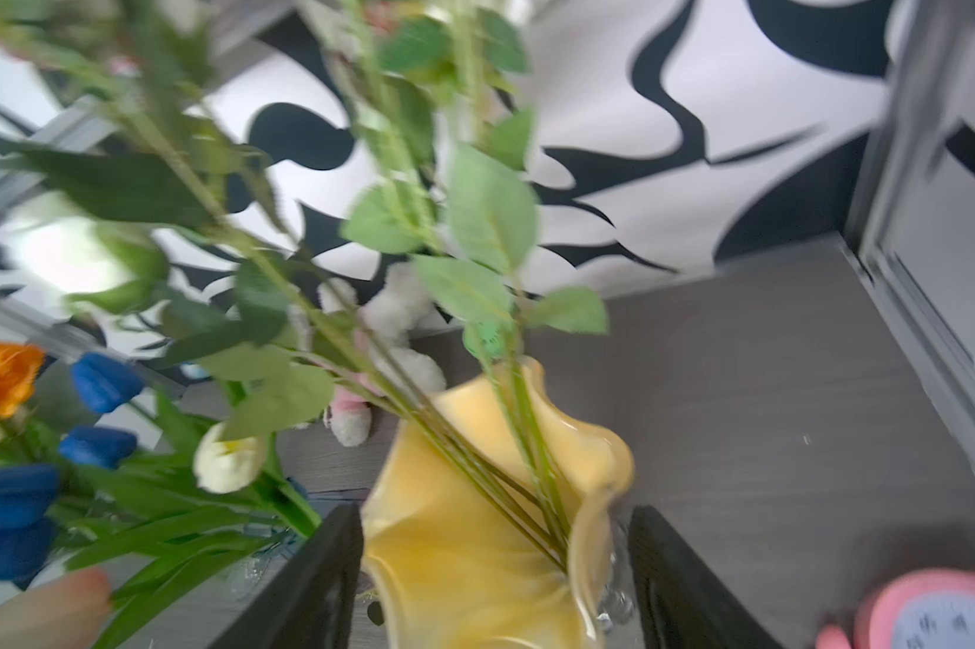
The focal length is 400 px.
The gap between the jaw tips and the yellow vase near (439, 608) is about five inches.
